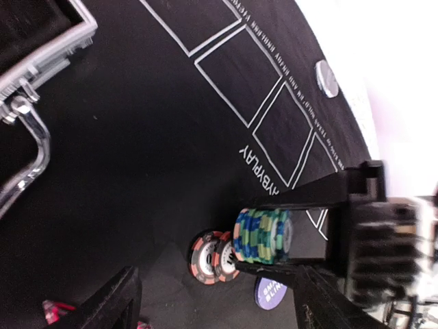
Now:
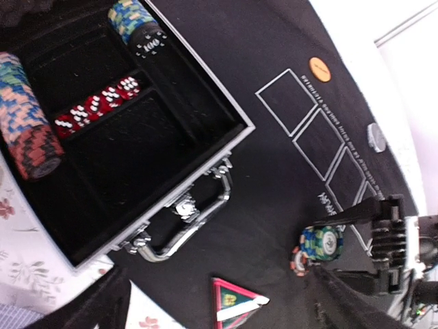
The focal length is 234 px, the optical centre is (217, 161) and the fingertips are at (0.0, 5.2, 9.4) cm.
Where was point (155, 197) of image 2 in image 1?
out of view
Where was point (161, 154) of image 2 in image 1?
out of view
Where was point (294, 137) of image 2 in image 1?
[196, 57]
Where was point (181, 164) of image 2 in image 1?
out of view
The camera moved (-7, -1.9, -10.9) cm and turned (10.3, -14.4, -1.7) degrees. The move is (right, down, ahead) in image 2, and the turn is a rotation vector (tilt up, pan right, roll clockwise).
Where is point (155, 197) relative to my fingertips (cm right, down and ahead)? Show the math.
Same point in image 1: out of view, so can't triangulate
Depth ~ 17.0 cm
Right of the camera = (x - centre x) * depth / focal length = (155 - 217) * 17.0 / 234 = -4.5 cm
Down from the camera = (y - centre y) * depth / focal length = (197 - 161) * 17.0 / 234 = 2.6 cm
Offset = (right, down, depth) - fingertips = (-4.5, 2.6, 17.0) - (0.0, 5.2, 9.4) = (-4.5, -2.6, 7.6) cm
Would closing now pinch that exact spot? no
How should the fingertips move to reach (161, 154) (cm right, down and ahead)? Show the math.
Same point in image 1: out of view, so can't triangulate
Depth ~ 20.9 cm
Right of the camera = (x - centre x) * depth / focal length = (161 - 217) * 20.9 / 234 = -5.0 cm
Down from the camera = (y - centre y) * depth / focal length = (154 - 161) * 20.9 / 234 = -0.6 cm
Offset = (right, down, depth) - fingertips = (-5.0, -0.6, 20.9) - (0.0, 5.2, 9.4) = (-5.0, -5.8, 11.5) cm
Would closing now pinch that exact spot? no
